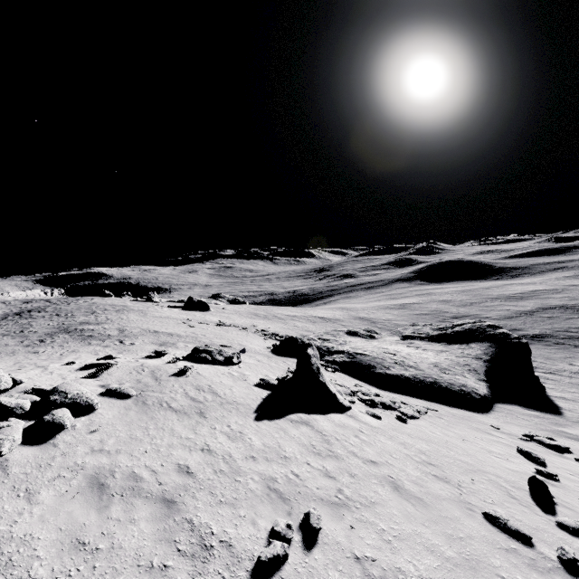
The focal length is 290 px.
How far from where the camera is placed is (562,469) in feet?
42.7

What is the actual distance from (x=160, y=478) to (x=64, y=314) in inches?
1794

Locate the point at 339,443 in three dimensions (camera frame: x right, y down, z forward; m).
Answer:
(1.89, 5.82, 10.92)

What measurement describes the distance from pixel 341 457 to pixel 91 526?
727 cm

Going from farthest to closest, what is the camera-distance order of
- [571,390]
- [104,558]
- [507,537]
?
[571,390], [507,537], [104,558]

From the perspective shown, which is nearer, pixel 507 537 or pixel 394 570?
pixel 394 570

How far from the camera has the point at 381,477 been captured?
9445 mm

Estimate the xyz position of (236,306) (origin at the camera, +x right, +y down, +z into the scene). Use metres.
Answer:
(-13.87, 4.39, 75.88)

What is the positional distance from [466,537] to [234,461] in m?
6.56

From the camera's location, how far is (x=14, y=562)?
5.01 m

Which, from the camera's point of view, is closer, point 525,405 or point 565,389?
point 525,405

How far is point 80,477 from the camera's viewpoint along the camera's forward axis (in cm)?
711

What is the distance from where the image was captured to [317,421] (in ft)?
41.1

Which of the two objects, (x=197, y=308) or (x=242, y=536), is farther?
(x=197, y=308)

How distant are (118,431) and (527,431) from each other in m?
22.4

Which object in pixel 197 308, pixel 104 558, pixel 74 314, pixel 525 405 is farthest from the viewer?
pixel 197 308

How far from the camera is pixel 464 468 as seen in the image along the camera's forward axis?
11.3 metres

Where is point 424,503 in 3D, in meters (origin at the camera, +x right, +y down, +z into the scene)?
(4.03, 6.37, 8.62)

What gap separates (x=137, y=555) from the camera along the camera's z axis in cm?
558

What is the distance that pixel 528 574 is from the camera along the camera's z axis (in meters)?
6.85

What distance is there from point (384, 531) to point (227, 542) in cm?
398

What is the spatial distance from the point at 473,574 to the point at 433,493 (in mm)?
2611

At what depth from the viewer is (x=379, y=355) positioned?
1105 inches
